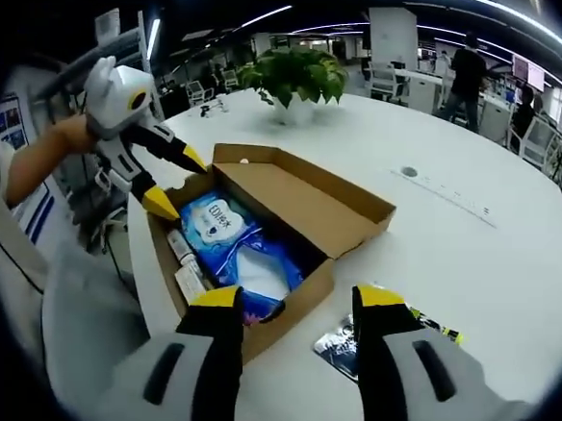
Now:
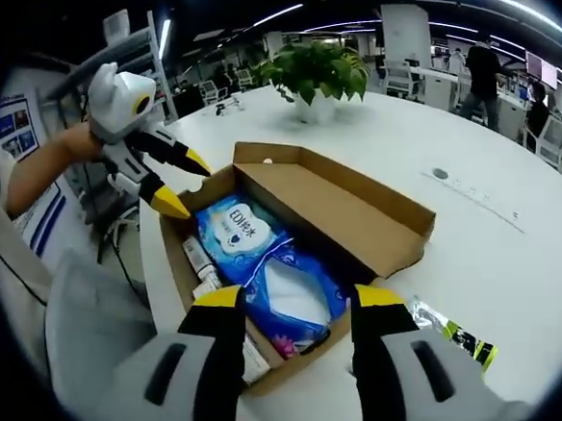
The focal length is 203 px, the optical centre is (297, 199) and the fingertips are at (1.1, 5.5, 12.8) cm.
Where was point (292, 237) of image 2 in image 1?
[260, 227]
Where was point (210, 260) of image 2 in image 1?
[191, 250]
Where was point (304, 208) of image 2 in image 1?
[274, 203]
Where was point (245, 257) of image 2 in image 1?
[221, 245]
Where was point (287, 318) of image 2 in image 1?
[254, 296]
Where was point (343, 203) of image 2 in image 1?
[310, 198]
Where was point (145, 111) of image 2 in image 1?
[142, 106]
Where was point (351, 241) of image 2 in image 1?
[311, 230]
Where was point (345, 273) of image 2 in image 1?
[304, 256]
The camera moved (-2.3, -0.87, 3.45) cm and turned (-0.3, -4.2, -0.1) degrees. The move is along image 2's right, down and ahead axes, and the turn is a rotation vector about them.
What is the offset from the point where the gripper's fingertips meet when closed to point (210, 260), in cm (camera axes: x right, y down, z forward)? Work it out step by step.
Match in image 1: (191, 250)
Lens distortion: large, but it has little effect on this depth
Without the rotation = (191, 250) rotated by (0.3, 4.2, 0.1) degrees = (209, 247)
Shift in y = 247 - 260 = -13 px
Pixels from centre = 247 - 199 = 48 px
Depth = (focal length × move down - pixels from centre × move ahead) / shift = (203 × (-0.87) - 48 × 3.45) / (-13) = (-176.61 - 165.6) / (-13) = -342.21 / (-13) = 26.3 cm
Right of the camera ≈ -12.5 cm
Down from the camera ≈ 8.9 cm
Offset = (right, down, depth) - fingertips = (-12.5, 8.9, 26.3) - (1.1, 5.5, 12.8) = (-13.6, 3.4, 13.5) cm
Between the fingers? no
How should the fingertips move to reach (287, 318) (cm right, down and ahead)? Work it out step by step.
Match in image 1: (254, 296)
Lens distortion: too large to triangulate
Depth ≈ 16.1 cm
Right of the camera ≈ -0.9 cm
Down from the camera ≈ 10.8 cm
Offset = (right, down, depth) - fingertips = (-0.9, 10.8, 16.1) - (1.1, 5.5, 12.8) = (-2.0, 5.3, 3.3) cm
Between the fingers? no
